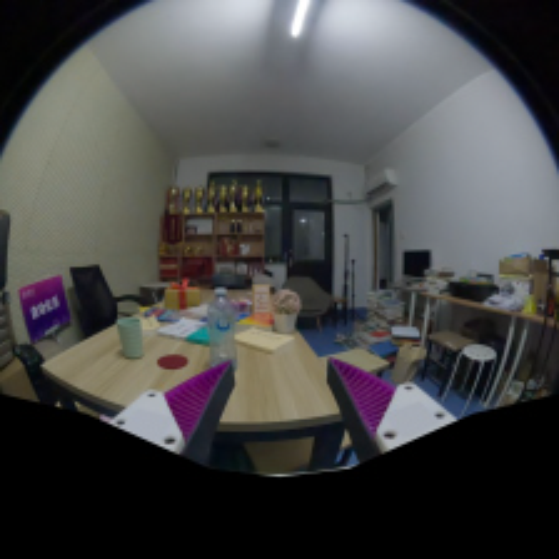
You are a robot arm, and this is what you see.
pixel (x=240, y=150) depth value: 11.2 feet
pixel (x=348, y=173) distance to camera: 12.8 feet
pixel (x=380, y=310) observed depth: 7.6 feet
3D distance between the green cup at pixel (x=131, y=335) and pixel (x=385, y=165): 13.4 feet
